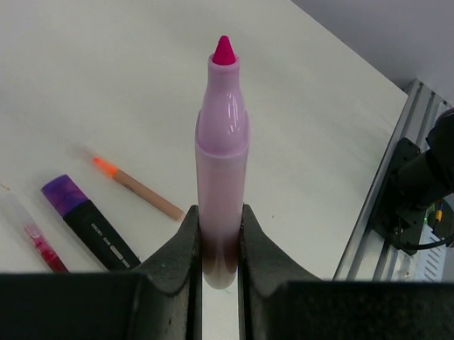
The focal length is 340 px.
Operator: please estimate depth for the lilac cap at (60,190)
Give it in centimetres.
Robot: 29.3 centimetres
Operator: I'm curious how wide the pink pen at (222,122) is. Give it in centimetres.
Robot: 1.4 centimetres
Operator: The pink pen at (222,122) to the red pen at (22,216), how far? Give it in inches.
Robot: 10.5 inches
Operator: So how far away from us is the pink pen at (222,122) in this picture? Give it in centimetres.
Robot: 8.4 centimetres
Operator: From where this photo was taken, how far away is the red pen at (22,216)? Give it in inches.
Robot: 11.2 inches
